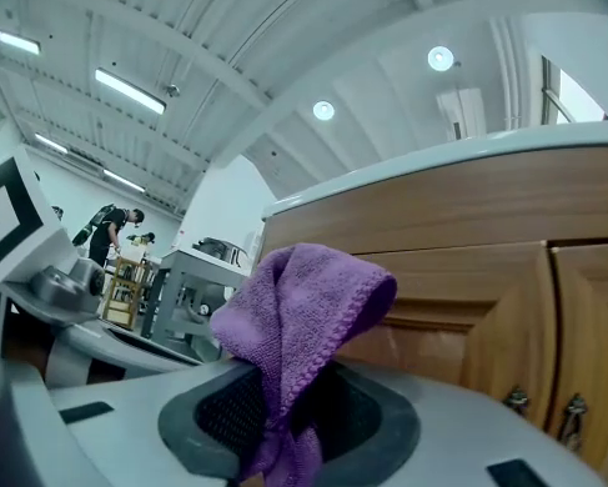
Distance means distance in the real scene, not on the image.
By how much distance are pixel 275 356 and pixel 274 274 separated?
0.154 feet

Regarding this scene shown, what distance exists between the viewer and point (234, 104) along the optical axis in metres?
2.159

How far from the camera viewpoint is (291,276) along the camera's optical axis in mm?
106

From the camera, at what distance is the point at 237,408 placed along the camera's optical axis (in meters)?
0.060

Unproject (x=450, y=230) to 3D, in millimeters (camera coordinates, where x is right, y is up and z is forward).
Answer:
(98, 10, 111)

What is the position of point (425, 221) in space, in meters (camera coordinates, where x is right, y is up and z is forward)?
(0.087, 0.017, 0.125)

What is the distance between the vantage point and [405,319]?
4.37 inches

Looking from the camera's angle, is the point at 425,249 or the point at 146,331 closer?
the point at 425,249

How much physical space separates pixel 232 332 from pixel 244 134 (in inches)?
119.09

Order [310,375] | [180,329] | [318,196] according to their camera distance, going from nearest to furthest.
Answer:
[310,375] → [318,196] → [180,329]

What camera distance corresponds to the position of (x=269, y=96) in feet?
6.783

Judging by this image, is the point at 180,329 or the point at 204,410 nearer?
the point at 204,410

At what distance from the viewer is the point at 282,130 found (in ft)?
13.581

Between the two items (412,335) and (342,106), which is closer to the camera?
(412,335)

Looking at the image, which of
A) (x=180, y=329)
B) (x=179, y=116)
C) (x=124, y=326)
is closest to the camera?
(x=180, y=329)

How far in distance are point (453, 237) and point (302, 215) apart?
0.156 metres

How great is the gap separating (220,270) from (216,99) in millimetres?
2515

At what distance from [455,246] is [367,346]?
0.296ft

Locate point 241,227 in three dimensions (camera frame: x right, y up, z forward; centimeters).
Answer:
(-132.6, 34.6, 389.1)

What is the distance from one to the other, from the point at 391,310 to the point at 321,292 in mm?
61

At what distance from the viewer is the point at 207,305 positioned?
6.891 feet

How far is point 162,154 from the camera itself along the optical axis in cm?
305.8

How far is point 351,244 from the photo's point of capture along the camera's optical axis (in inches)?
6.33
